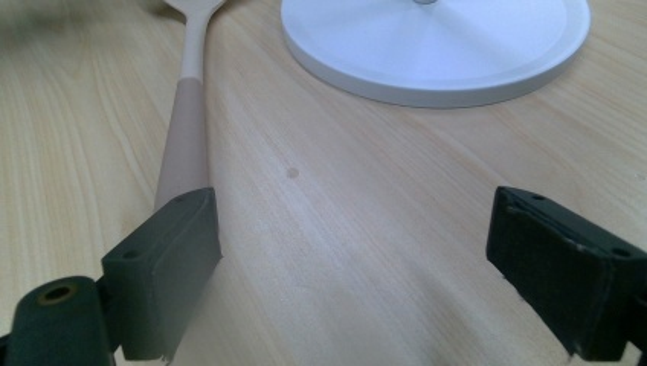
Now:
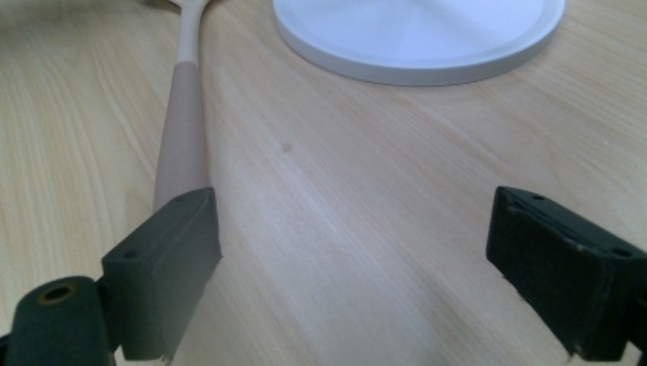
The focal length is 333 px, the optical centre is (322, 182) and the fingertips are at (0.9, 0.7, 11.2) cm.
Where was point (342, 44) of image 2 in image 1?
[354, 62]
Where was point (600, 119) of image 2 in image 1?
[630, 150]
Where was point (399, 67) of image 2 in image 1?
[413, 88]
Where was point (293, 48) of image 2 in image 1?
[302, 63]
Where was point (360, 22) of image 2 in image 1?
[373, 37]
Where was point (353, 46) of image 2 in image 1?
[365, 64]
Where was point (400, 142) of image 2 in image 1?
[413, 170]
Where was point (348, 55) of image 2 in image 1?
[360, 74]
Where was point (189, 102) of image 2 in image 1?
[191, 122]
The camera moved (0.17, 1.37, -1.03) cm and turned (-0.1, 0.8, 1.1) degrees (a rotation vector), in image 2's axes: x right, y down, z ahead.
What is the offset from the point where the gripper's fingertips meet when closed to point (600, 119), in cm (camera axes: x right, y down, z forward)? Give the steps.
In image 1: (630, 150)
Lens distortion: small
Without the rotation = (630, 150) rotated by (0.1, -0.8, -1.1) degrees = (621, 144)
Parallax in y = 144 - 119 = 25 px
Pixels from centre = 144 - 182 = -38 px
Depth = (focal length · move down - pixels from centre · move ahead) / parallax = (333 · 1.37 - (-38) · (-1.03)) / 25 = (456.21 - 39.14) / 25 = 417.07 / 25 = 16.7 cm
Right of the camera ≈ 14.1 cm
Down from the camera ≈ -3.2 cm
From the fingertips = (right, down, depth) - fingertips = (14.1, -3.2, 16.7) - (0.9, 0.7, 11.2) = (13.2, -3.9, 5.5) cm
Between the fingers? no
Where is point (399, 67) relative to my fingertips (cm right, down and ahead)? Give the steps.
In image 1: (413, 88)
Lens distortion: small
Without the rotation = (413, 88) rotated by (0.1, -0.8, -1.1) degrees = (406, 86)
Parallax in y = 86 - 67 = 19 px
Pixels from centre = 86 - 182 = -96 px
Depth = (focal length · move down - pixels from centre · move ahead) / parallax = (333 · 1.37 - (-96) · (-1.03)) / 19 = (456.21 - 98.88) / 19 = 357.33 / 19 = 18.8 cm
Right of the camera = (x - centre x) · depth / focal length = (399 - 322) · 18.8 / 333 = 4.3 cm
Down from the camera = (y - centre y) · depth / focal length = (67 - 182) · 18.8 / 333 = -6.5 cm
From the fingertips = (right, down, depth) - fingertips = (4.3, -6.5, 18.8) - (0.9, 0.7, 11.2) = (3.4, -7.2, 7.6) cm
Between the fingers? no
